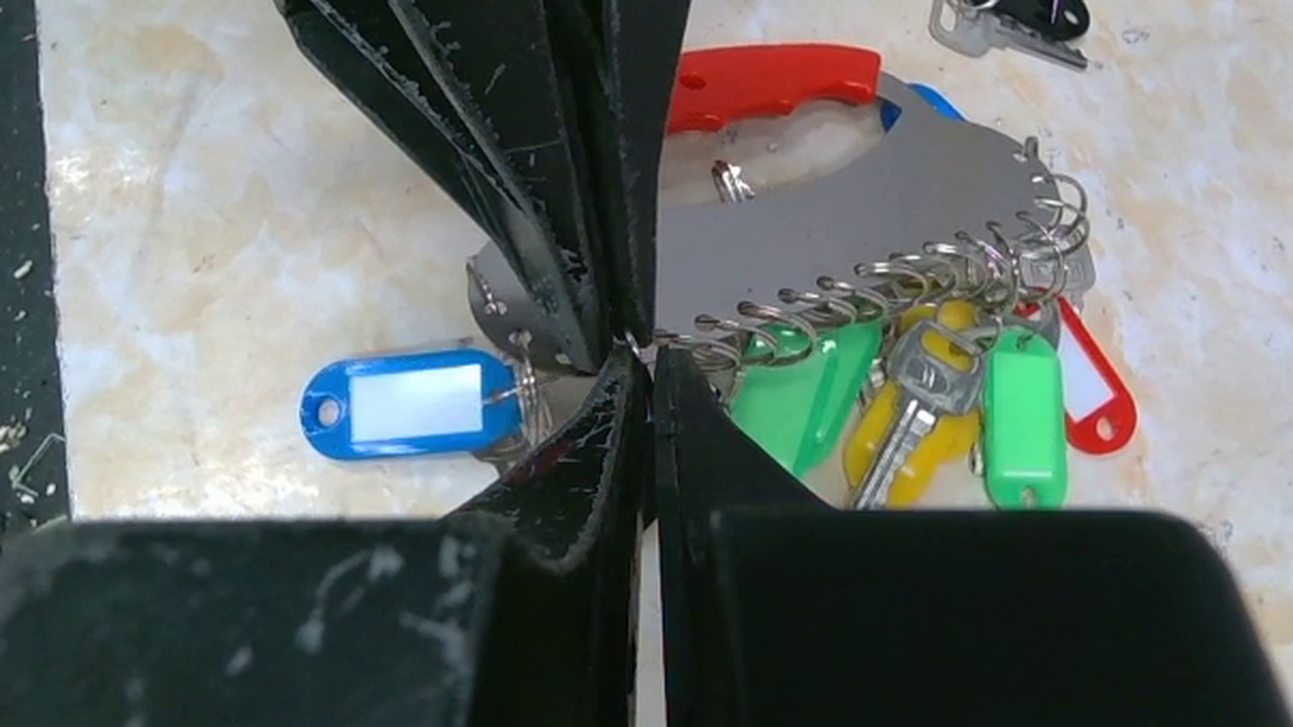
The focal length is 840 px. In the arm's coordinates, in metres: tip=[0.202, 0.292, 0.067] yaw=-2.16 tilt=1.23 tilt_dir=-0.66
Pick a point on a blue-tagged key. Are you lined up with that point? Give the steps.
Blue-tagged key: pixel (449, 400)
Going straight down, the gripper lands at: (611, 415)
Offset right in the picture ≈ -0.037 m
Offset up in the picture ≈ 0.000 m
Picture right, in the arm's axes = (cos(yaw), sin(yaw)) = (cos(-2.16), sin(-2.16)) = (-0.556, -0.831)
Picture up, in the arm's axes = (-sin(yaw), cos(yaw)) = (0.831, -0.556)
Move = offset right · picture right + offset up · picture up = -0.037 · (-0.556, -0.831) + 0.000 · (0.831, -0.556) = (0.021, 0.031) m
Target = tip + move = (0.202, 0.292) + (0.021, 0.031) = (0.223, 0.323) m
Distance to move = √(0.021² + 0.031²) = 0.037 m
Lined up (within 0.02 m)? 0.037 ≥ 0.02, so no
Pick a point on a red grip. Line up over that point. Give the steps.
Red grip: pixel (729, 84)
Going straight down, the gripper lands at: (611, 415)
Offset right in the picture ≈ 0.028 m
Offset up in the picture ≈ 0.088 m
Picture right, in the arm's axes = (cos(yaw), sin(yaw)) = (cos(-2.16), sin(-2.16)) = (-0.556, -0.831)
Picture up, in the arm's axes = (-sin(yaw), cos(yaw)) = (0.831, -0.556)
Move = offset right · picture right + offset up · picture up = 0.028 · (-0.556, -0.831) + 0.088 · (0.831, -0.556) = (0.058, -0.072) m
Target = tip + move = (0.202, 0.292) + (0.058, -0.072) = (0.260, 0.220) m
Distance to move = √(0.058² + (-0.072)²) = 0.092 m
Already lined up (within 0.02 m)? 0.092 ≥ 0.02, so no
